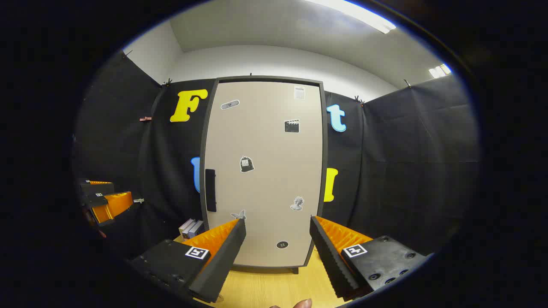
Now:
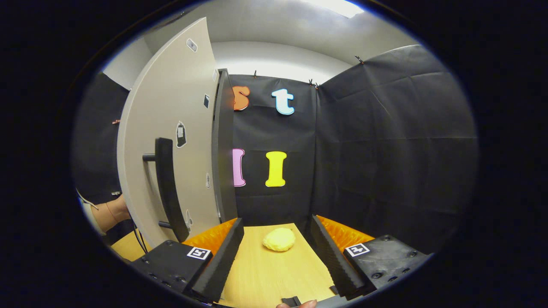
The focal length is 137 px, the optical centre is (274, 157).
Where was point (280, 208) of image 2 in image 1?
hidden
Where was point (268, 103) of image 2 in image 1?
hidden
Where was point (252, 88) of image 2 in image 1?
hidden
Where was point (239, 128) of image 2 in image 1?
hidden
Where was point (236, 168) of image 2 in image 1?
hidden
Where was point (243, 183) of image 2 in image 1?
hidden
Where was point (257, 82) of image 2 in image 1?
hidden
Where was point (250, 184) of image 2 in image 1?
hidden
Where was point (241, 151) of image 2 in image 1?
hidden
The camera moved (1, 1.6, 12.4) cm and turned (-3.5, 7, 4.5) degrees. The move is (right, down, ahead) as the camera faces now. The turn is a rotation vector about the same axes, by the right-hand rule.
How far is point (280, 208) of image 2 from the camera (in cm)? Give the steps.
Match in image 1: hidden, so can't triangulate
Estimated depth ≈ 45.5 cm
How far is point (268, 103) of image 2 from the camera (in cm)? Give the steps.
Match in image 1: hidden, so can't triangulate
Estimated depth ≈ 44.5 cm
